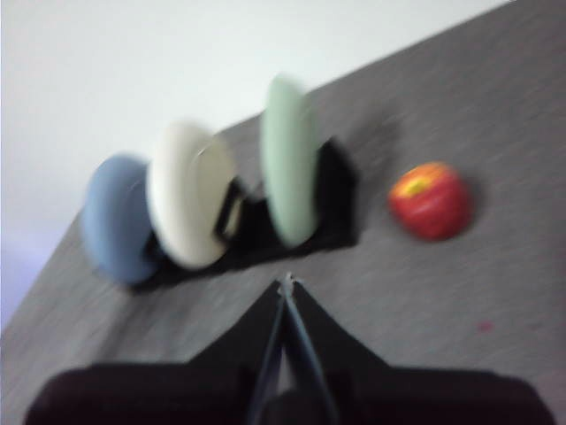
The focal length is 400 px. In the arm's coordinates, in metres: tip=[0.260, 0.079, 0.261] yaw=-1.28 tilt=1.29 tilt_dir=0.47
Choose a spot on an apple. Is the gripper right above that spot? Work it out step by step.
Apple: at (431, 201)
Where the gripper would land: below the picture
Gap right in the picture ≈ 0.049 m
Gap up in the picture ≈ 0.207 m
Picture right, in the arm's axes = (cos(yaw), sin(yaw)) = (cos(-1.28), sin(-1.28)) = (0.287, -0.958)
Picture up, in the arm's axes = (-sin(yaw), cos(yaw)) = (0.958, 0.287)
Move = gap right × picture right + gap up × picture up = 0.049 × (0.287, -0.958) + 0.207 × (0.958, 0.287) = (0.212, 0.012) m
Goal = tip + move = (0.260, 0.079) + (0.212, 0.012) = (0.472, 0.091) m
Length of the move = √(0.212² + 0.012²) = 0.212 m
Lined up (within 0.02 m)? 0.212 ≥ 0.02, so no
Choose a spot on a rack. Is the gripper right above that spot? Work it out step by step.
Rack: at (257, 225)
Where the gripper would land: below the picture
Gap right in the picture ≈ -0.183 m
Gap up in the picture ≈ 0.343 m
Picture right, in the arm's axes = (cos(yaw), sin(yaw)) = (cos(-1.28), sin(-1.28)) = (0.287, -0.958)
Picture up, in the arm's axes = (-sin(yaw), cos(yaw)) = (0.958, 0.287)
Move = gap right × picture right + gap up × picture up = -0.183 × (0.287, -0.958) + 0.343 × (0.958, 0.287) = (0.276, 0.274) m
Goal = tip + move = (0.260, 0.079) + (0.276, 0.274) = (0.536, 0.353) m
Length of the move = √(0.276² + 0.274²) = 0.389 m
Lined up (within 0.02 m)? 0.389 ≥ 0.02, so no
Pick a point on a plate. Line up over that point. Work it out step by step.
Plate: at (187, 204)
Where the gripper would land: below the picture
Gap right in the picture ≈ -0.201 m
Gap up in the picture ≈ 0.278 m
Picture right, in the arm's axes = (cos(yaw), sin(yaw)) = (cos(-1.28), sin(-1.28)) = (0.287, -0.958)
Picture up, in the arm's axes = (-sin(yaw), cos(yaw)) = (0.958, 0.287)
Move = gap right × picture right + gap up × picture up = -0.201 × (0.287, -0.958) + 0.278 × (0.958, 0.287) = (0.209, 0.272) m
Goal = tip + move = (0.260, 0.079) + (0.209, 0.272) = (0.469, 0.351) m
Length of the move = √(0.209² + 0.272²) = 0.343 m
Lined up before moving (within 0.02 m)? 0.343 ≥ 0.02, so no
